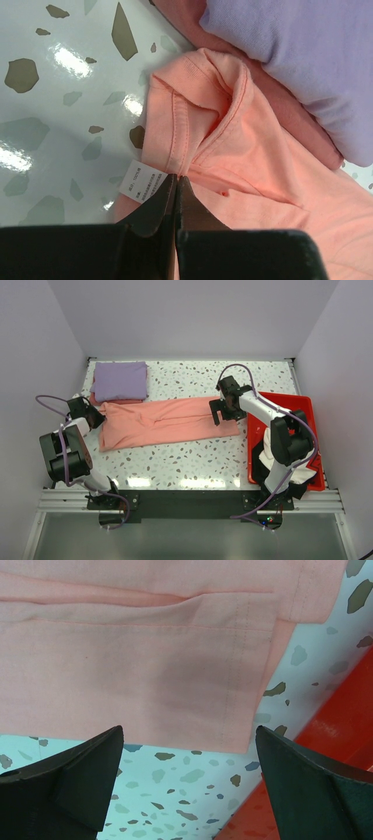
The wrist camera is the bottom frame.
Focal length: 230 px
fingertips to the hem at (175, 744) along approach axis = 1.0in.
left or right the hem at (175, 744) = Left.
